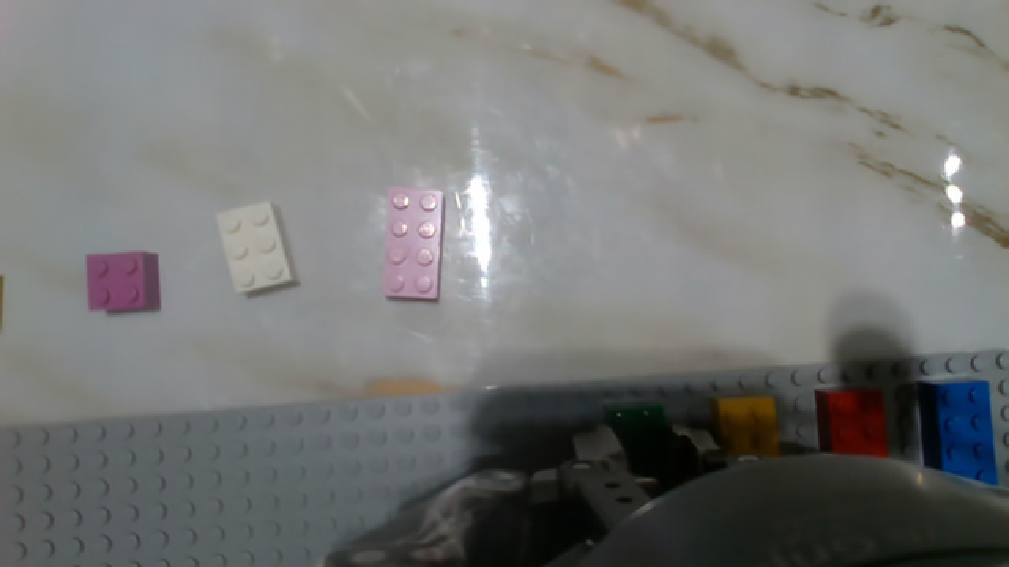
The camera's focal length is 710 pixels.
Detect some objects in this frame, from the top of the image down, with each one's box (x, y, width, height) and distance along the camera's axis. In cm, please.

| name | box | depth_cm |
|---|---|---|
| pink lego brick | [383, 187, 60, 114] | 20.9 |
| white lego brick | [218, 202, 77, 91] | 20.6 |
| pink lego brick | [87, 252, 74, 60] | 20.4 |
| gray lego baseplate | [0, 351, 1009, 216] | 20.8 |
| blue lego brick | [918, 380, 80, 105] | 21.2 |
| red lego brick | [815, 389, 74, 68] | 21.1 |
| yellow lego brick | [711, 397, 68, 60] | 20.7 |

